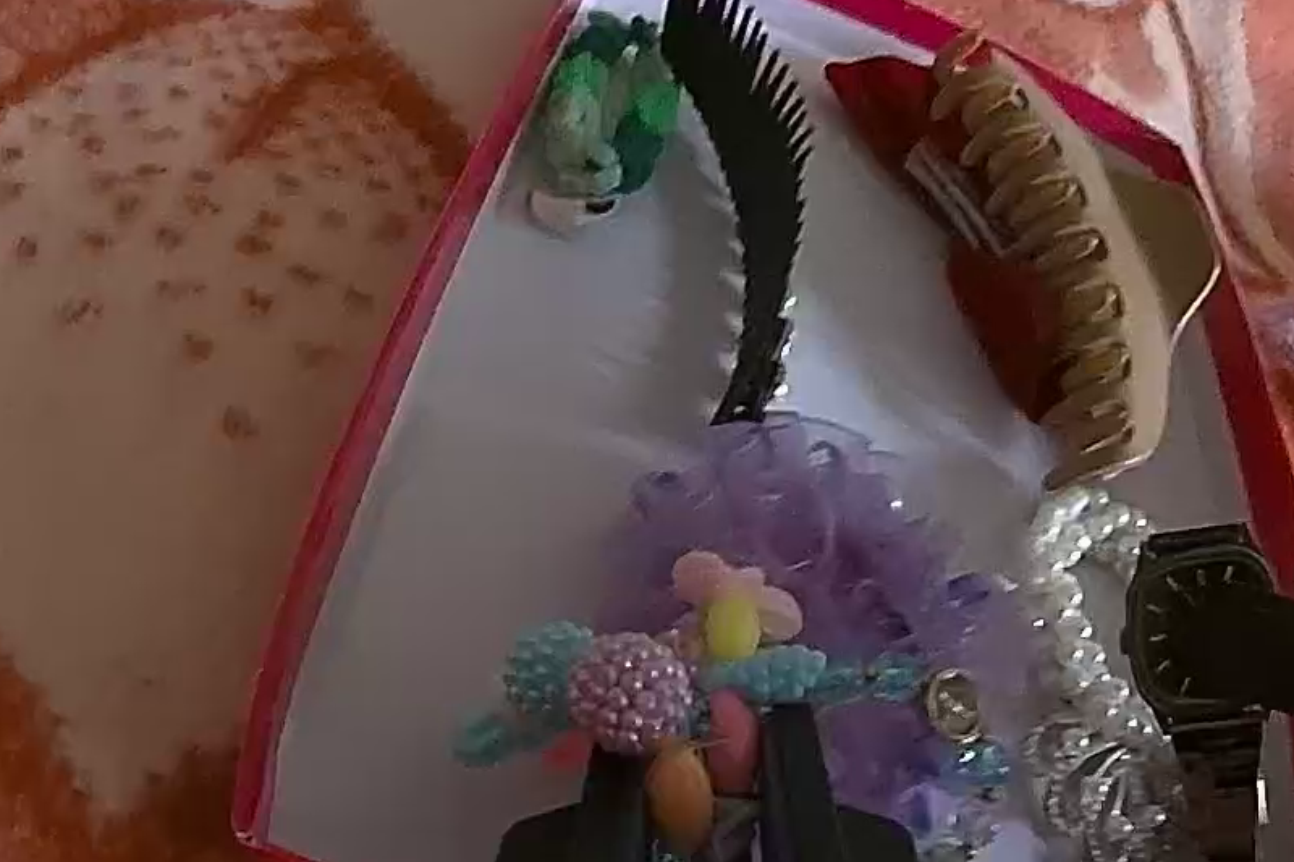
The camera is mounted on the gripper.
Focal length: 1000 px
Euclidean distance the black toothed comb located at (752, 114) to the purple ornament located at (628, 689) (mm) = 155
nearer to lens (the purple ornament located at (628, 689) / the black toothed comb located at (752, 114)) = purple ornament
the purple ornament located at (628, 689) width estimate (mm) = 14
